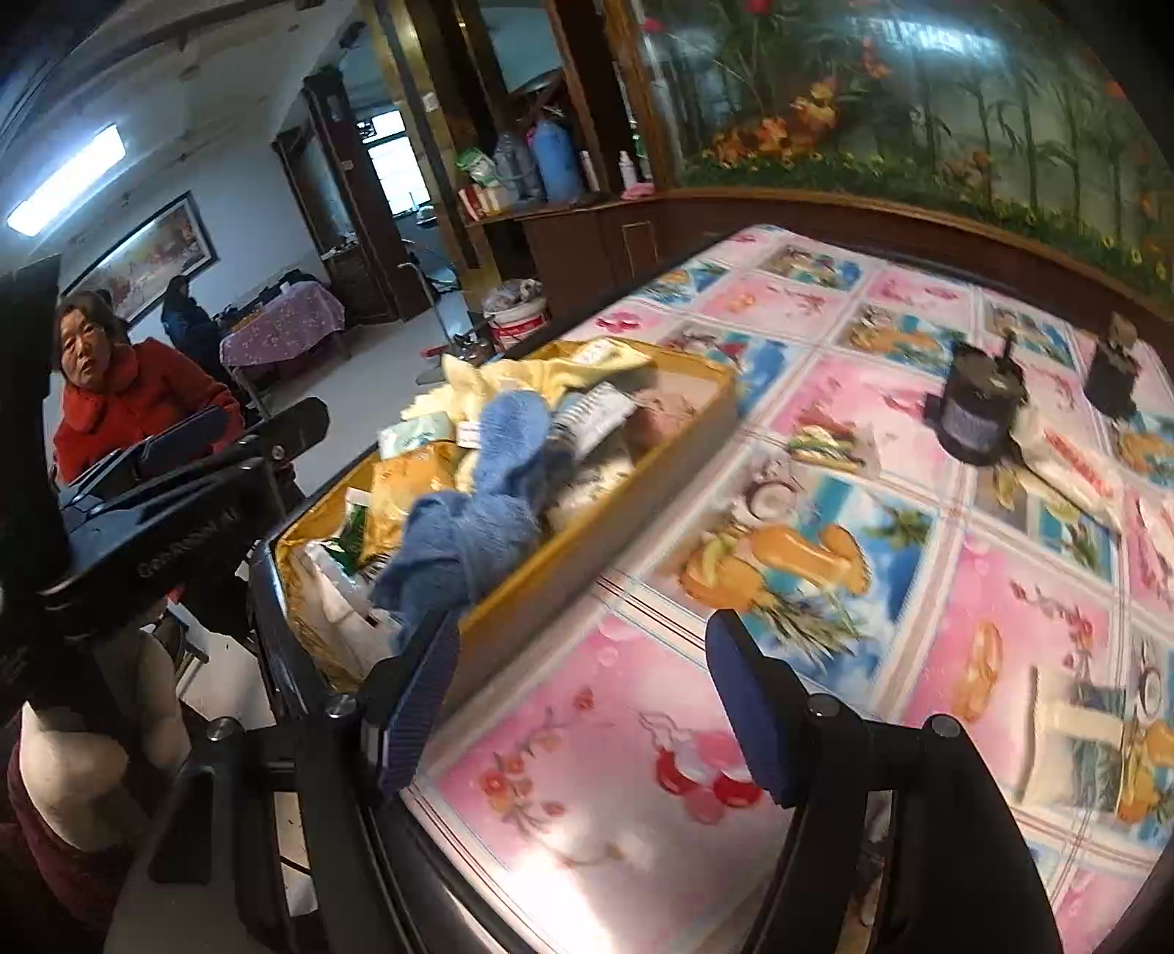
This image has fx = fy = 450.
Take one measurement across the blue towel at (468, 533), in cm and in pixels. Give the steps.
Physical span ≈ 12.4 cm
Endpoints: (403, 623), (551, 423)
Span in the image = √((551 − 403)² + (623 − 423)²) = 249 px
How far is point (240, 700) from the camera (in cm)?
112.3
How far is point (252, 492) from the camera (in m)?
0.10
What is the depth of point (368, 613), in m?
0.24
